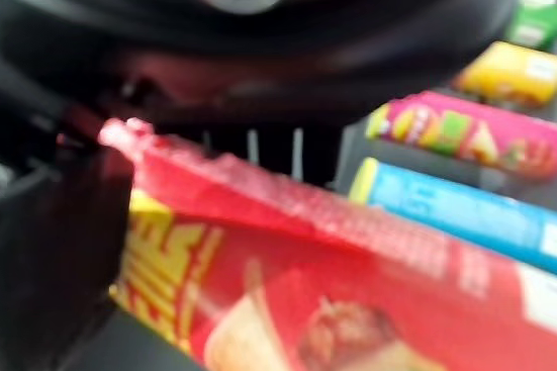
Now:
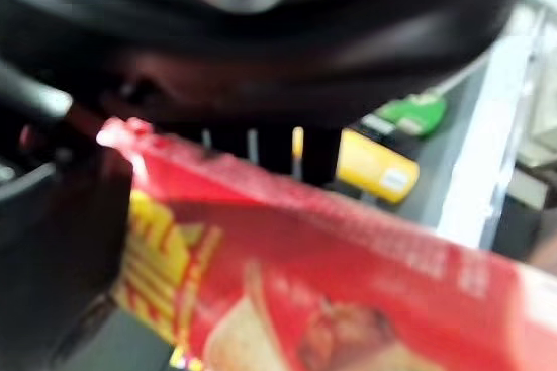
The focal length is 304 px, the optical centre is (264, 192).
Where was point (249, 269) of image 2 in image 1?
moved
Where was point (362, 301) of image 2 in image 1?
moved
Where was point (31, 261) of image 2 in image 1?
on the gripper
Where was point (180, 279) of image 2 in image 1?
moved
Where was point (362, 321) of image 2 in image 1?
moved
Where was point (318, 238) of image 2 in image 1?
moved
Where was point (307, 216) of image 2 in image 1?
moved
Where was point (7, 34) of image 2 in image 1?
on the gripper
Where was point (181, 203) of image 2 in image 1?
moved
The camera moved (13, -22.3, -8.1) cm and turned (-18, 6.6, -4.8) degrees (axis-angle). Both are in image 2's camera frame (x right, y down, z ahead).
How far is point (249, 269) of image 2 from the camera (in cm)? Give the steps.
Match in image 1: it moved, so can't triangulate
Depth ≈ 7.5 cm
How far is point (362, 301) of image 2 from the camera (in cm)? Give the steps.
Match in image 1: it moved, so can't triangulate
Depth ≈ 6.8 cm
